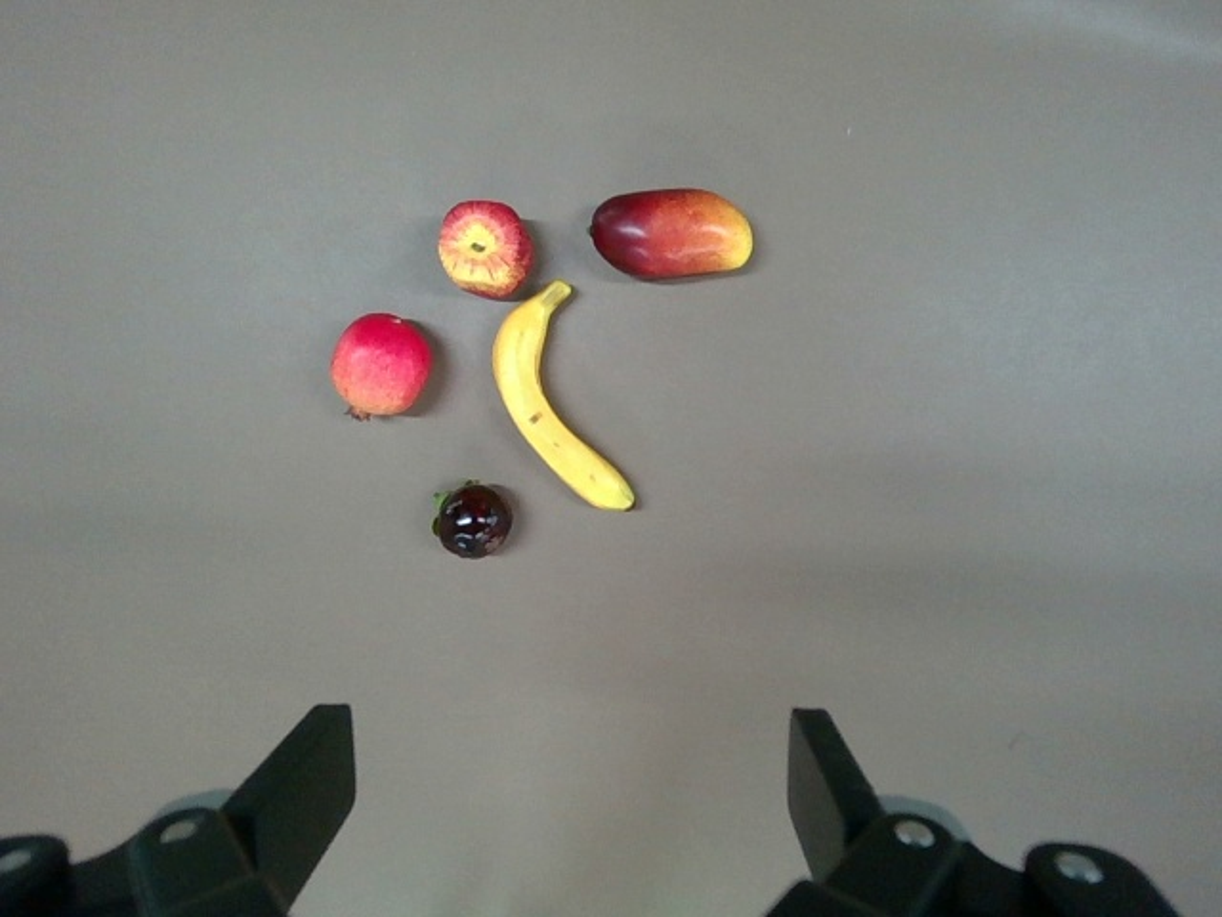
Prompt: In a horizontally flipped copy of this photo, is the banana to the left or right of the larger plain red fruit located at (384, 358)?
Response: left

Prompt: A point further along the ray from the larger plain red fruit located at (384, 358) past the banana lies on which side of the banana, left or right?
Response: right

